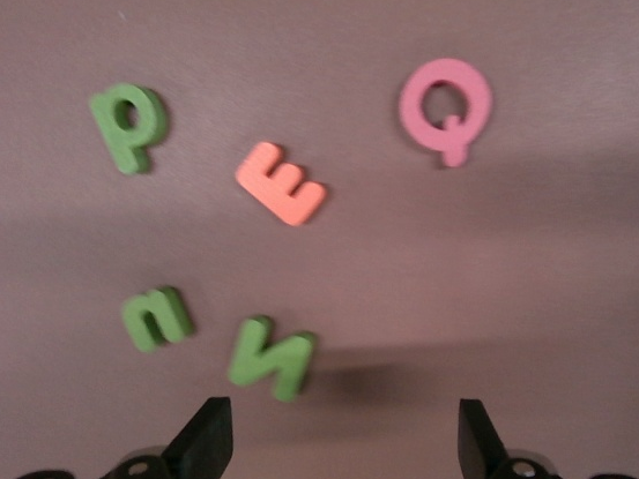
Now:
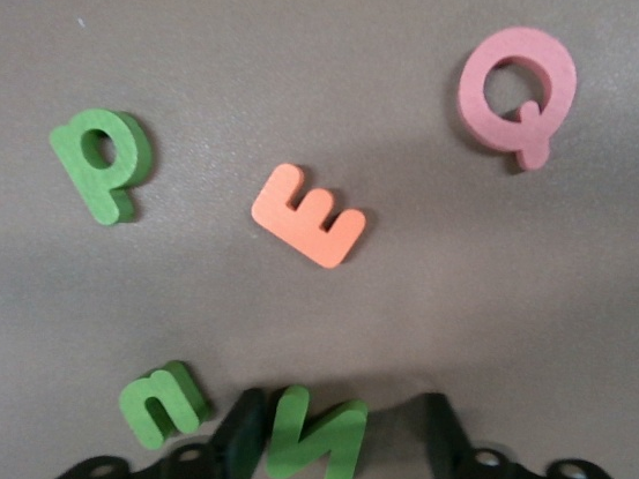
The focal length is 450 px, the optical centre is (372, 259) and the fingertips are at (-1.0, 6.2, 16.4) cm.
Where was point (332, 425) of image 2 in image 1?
[284, 348]
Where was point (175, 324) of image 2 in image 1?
[170, 258]
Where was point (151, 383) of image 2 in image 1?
[148, 301]
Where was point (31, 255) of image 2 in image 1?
[66, 192]
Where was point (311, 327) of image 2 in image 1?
[275, 270]
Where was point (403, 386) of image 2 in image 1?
[344, 324]
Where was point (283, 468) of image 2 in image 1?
[243, 377]
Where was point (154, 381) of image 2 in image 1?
[150, 299]
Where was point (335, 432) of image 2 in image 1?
[286, 353]
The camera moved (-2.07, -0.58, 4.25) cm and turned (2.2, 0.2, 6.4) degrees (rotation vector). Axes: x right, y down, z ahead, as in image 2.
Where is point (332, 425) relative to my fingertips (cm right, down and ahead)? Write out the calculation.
In image 1: (284, 348)
Lens distortion: small
Corrected for the turn = (284, 348) rotated by (-2.2, -0.2, -6.4) degrees = (293, 376)
Disparity in y = 376 − 425 = -49 px
Pixels from centre = 376 − 259 = 117 px
Depth = (focal length × move down − pixels from centre × move ahead) / disparity = (450 × (-0.58) − 117 × 4.25) / (-49) = (-261 − 497.25) / (-49) = -758.25 / (-49) = 15.5 cm
Right of the camera = (x − centre x) × depth / focal length = (332 − 372) × 15.5 / 450 = -1.4 cm
Down from the camera = (y − centre y) × depth / focal length = (425 − 259) × 15.5 / 450 = 5.7 cm
Offset = (right, down, depth) − fingertips = (-1.4, 5.7, 15.5) − (-1.0, 6.2, 16.4) = (-0.4, -0.5, -0.9) cm
Between the fingers? yes
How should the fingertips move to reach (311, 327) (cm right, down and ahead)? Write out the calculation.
In image 1: (275, 270)
Lens distortion: small
Corrected for the turn = (275, 270) rotated by (-2.2, -0.2, -6.4) degrees = (276, 298)
Disparity in x = 276 − 311 = -35 px
Pixels from centre = 276 − 372 = -96 px
Depth = (focal length × move right − pixels from centre × move ahead) / disparity = (450 × (-2.07) − (-96) × 4.25) / (-35) = (-931.5 − (-408)) / (-35) = -523.5 / (-35) = 15.0 cm
Right of the camera = (x − centre x) × depth / focal length = (311 − 372) × 15.0 / 450 = -2.0 cm
Down from the camera = (y − centre y) × depth / focal length = (327 − 259) × 15.0 / 450 = 2.3 cm
Offset = (right, down, depth) − fingertips = (-2.0, 2.3, 15.0) − (-1.0, 6.2, 16.4) = (-1.0, -3.9, -1.4) cm
Between the fingers? no
